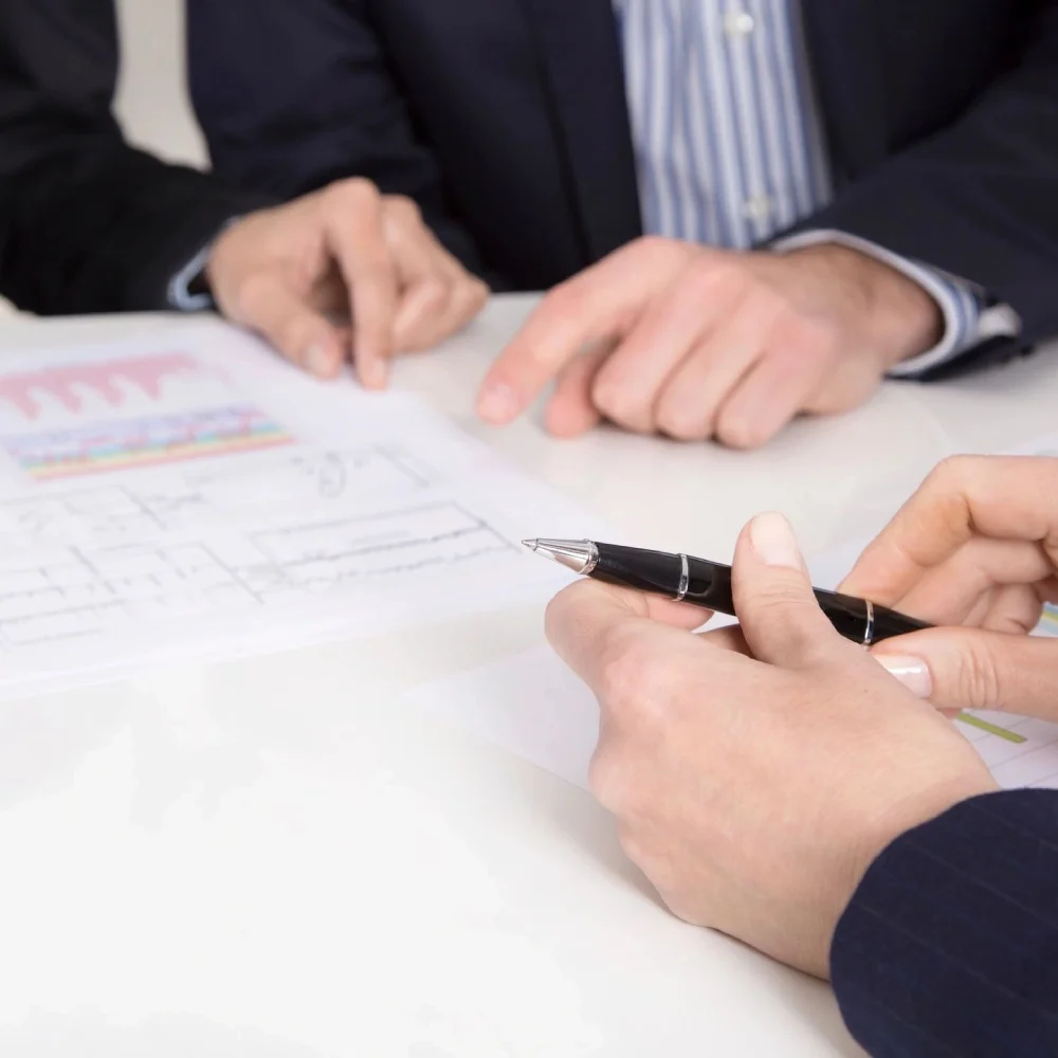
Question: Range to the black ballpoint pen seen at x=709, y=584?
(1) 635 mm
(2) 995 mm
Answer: 1

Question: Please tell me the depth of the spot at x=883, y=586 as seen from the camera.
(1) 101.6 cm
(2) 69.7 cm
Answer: 2

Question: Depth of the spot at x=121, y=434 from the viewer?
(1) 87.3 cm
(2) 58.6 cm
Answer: 1

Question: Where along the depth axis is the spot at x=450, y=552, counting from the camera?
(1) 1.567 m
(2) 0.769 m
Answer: 2

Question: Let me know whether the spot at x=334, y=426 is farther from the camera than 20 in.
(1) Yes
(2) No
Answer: 1

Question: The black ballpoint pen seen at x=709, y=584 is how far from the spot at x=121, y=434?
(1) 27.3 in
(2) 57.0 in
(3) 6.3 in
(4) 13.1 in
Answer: 4

